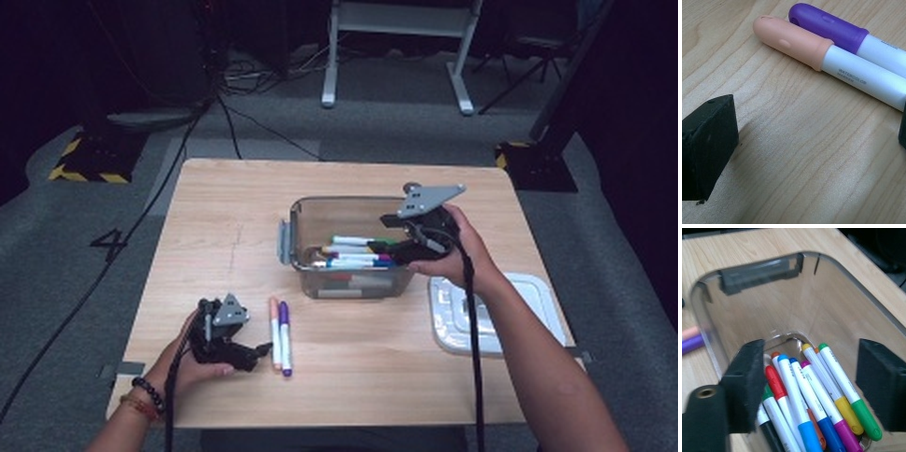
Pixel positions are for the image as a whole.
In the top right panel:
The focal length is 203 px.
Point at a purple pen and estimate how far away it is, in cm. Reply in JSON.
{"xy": [830, 25], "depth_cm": 11.1}
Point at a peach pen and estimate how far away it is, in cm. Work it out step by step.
Position in the image: (793, 39)
Opposite edges: (865, 92), (877, 67)
Size in pixels = √((877 − 865)² + (92 − 67)²) = 28 px
True size ≈ 1.4 cm
Distance = focal length × true size ÷ size in pixels = 203 × 1.4 ÷ 28 = 10.2 cm
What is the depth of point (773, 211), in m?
0.09
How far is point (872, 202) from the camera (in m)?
0.09
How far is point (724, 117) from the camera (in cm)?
7.5
